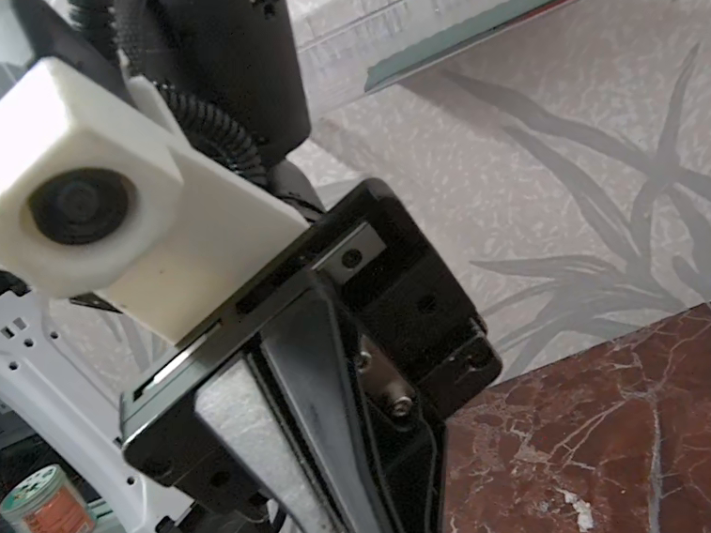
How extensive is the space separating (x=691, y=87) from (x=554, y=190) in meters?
0.16

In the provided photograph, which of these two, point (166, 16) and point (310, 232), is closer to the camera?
point (310, 232)

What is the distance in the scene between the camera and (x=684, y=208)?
2.294ft

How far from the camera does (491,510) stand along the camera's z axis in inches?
20.94

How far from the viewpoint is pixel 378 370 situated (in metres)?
0.17

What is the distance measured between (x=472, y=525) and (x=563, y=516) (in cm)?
7.9

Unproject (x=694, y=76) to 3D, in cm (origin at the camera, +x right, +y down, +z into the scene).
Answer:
(34.8, -17.8, 65.6)

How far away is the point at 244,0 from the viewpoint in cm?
21.3

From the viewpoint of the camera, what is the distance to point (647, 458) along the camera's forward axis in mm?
500

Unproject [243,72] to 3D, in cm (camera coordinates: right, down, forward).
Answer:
(-3.6, -5.8, 22.0)

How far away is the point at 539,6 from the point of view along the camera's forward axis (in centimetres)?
54.0

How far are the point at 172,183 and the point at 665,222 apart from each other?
694 mm

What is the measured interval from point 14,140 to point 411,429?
0.12 meters

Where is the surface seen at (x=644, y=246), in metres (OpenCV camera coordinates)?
(0.332, -0.018, 0.716)

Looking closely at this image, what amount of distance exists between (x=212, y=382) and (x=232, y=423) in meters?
0.01

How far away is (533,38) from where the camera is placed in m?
0.66

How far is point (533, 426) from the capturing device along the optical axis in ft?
1.98

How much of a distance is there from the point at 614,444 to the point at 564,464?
46 mm

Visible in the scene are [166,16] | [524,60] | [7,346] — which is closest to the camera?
[166,16]

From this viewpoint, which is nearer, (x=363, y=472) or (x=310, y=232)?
(x=363, y=472)

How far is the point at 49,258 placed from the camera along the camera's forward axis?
5.02 inches

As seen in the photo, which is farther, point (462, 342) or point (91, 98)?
point (462, 342)

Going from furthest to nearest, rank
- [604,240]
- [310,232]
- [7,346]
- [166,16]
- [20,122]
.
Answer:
[604,240] → [7,346] → [166,16] → [310,232] → [20,122]
